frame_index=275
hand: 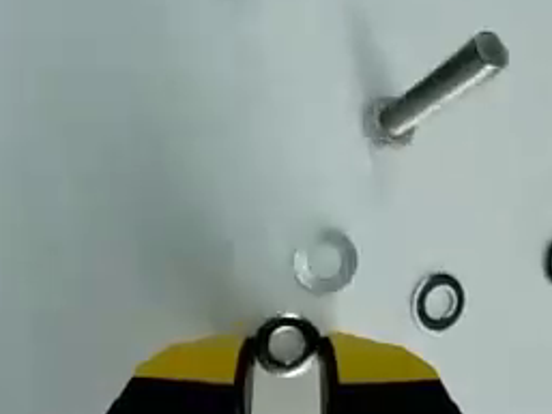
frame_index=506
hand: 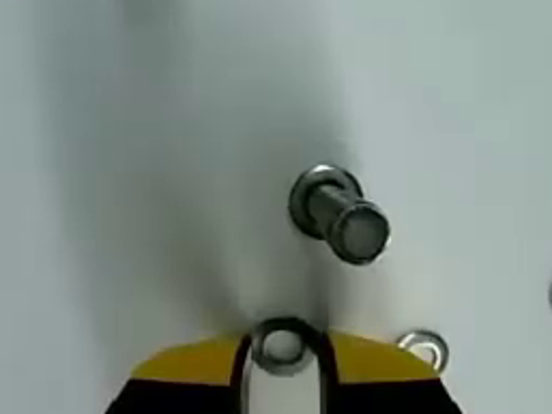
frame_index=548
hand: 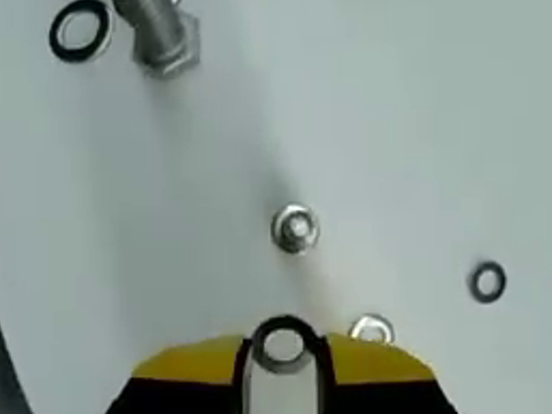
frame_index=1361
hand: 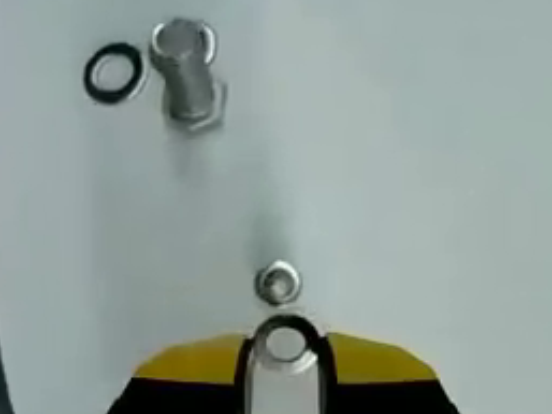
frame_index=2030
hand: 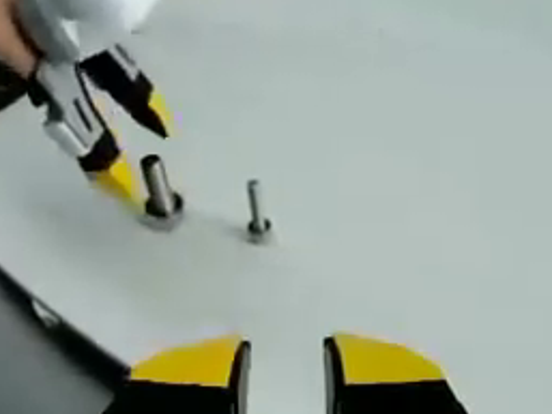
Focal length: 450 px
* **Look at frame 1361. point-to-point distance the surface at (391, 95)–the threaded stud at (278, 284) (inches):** 4.4
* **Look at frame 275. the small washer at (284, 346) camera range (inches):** 5.2
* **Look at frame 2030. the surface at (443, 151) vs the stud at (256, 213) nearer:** stud at (256, 213)
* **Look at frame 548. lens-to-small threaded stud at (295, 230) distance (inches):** 7.7
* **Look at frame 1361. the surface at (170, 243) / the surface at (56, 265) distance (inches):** 2.4
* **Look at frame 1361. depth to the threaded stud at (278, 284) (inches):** 8.2
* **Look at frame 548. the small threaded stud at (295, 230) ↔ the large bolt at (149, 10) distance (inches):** 4.2
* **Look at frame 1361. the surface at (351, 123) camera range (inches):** 8.8
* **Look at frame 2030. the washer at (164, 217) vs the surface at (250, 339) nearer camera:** surface at (250, 339)
